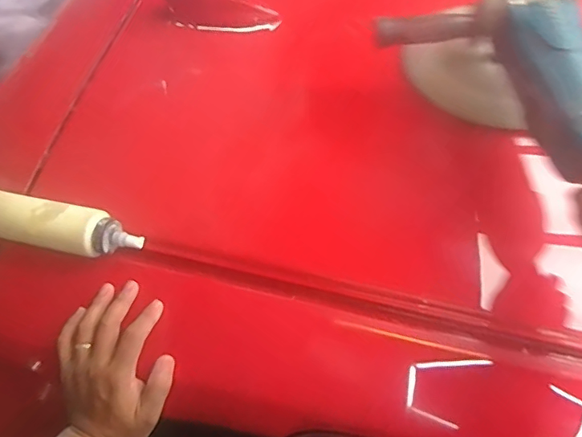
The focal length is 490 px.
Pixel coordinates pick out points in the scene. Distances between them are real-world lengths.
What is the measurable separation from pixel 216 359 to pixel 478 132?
0.43m

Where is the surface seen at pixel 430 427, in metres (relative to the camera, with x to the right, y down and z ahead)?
(0.140, 0.210, 0.494)

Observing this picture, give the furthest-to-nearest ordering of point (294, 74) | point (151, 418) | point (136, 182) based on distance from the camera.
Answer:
1. point (294, 74)
2. point (136, 182)
3. point (151, 418)

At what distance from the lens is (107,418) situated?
1.644 ft

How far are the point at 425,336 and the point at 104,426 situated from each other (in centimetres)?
34.0

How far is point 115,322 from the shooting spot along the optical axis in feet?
1.71

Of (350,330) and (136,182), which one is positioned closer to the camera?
(350,330)

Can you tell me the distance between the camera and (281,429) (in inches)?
20.18

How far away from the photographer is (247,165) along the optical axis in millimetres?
619

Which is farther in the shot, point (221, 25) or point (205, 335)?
point (221, 25)

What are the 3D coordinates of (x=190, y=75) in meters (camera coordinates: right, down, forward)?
(-0.141, -0.201, 0.697)

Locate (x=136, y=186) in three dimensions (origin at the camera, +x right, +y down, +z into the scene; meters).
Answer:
(-0.192, -0.039, 0.614)

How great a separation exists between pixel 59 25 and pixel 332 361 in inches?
27.13

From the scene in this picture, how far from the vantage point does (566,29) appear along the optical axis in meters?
0.49

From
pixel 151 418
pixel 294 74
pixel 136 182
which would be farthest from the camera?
pixel 294 74

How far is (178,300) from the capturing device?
54.2cm

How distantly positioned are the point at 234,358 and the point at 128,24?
561 mm

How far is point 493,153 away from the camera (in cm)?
63.6

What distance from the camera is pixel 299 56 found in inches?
27.81

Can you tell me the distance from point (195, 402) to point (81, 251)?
20.6 centimetres

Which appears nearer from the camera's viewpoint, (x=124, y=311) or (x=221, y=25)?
(x=124, y=311)

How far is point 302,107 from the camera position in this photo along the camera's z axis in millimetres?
655

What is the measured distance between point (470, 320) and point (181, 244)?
33.1 cm
